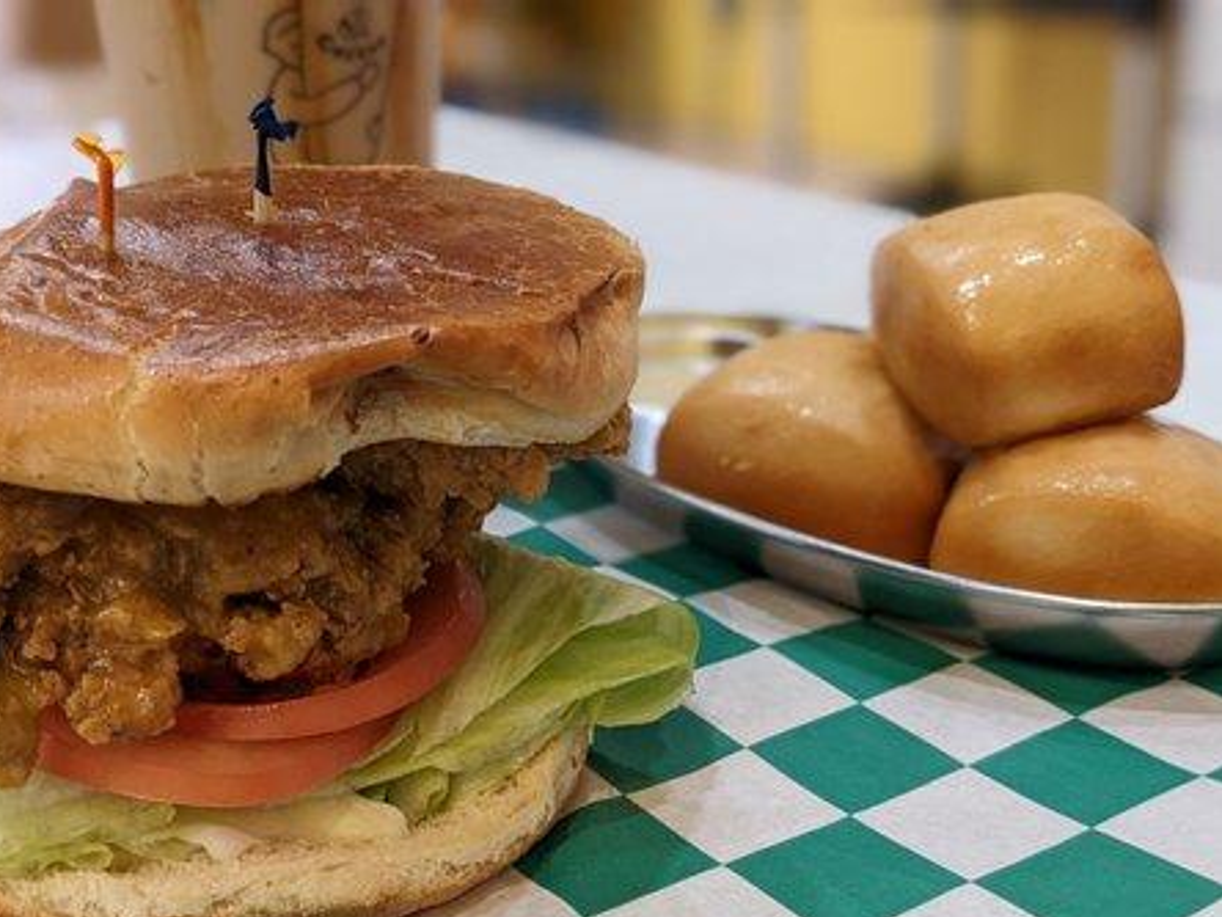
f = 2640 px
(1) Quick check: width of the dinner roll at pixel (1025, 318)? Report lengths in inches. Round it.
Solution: I'd estimate 2 inches.
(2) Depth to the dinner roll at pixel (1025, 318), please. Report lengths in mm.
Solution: I'd say 482 millimetres.
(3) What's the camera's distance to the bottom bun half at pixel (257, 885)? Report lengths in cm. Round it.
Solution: Approximately 41 centimetres.
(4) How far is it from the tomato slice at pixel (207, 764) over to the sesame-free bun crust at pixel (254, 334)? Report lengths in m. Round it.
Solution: Around 0.07 metres.
